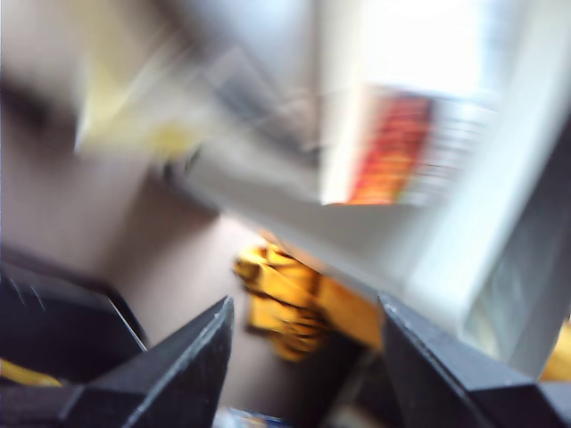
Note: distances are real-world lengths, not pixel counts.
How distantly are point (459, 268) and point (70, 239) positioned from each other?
0.692 m

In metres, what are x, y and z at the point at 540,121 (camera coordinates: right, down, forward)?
(0.209, -0.086, 0.346)

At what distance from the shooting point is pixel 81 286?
770mm

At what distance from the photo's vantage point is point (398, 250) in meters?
0.339

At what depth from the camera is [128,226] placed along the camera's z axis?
80.7 centimetres

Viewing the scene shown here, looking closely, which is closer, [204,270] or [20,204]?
[20,204]

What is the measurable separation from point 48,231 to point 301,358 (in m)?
0.787

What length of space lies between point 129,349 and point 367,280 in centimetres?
55.7

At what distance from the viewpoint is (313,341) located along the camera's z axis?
47.90 inches

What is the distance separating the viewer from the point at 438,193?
333 mm

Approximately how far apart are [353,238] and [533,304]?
223mm

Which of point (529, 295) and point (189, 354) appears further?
point (529, 295)

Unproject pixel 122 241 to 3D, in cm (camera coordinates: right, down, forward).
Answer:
(-34.3, 3.8, 80.5)

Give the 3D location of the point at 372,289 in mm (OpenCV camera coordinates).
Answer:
(69, 61, 363)

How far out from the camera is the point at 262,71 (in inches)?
6.61

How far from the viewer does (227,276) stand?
0.984m

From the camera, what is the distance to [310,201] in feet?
1.503

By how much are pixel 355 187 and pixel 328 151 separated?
1.06 inches

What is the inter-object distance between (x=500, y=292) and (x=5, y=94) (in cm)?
75.6

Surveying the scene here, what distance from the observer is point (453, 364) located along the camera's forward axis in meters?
0.086

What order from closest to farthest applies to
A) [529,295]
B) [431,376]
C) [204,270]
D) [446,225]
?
[431,376] → [446,225] → [529,295] → [204,270]

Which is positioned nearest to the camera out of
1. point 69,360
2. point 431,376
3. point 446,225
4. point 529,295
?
point 431,376

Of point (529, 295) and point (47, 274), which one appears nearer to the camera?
point (529, 295)
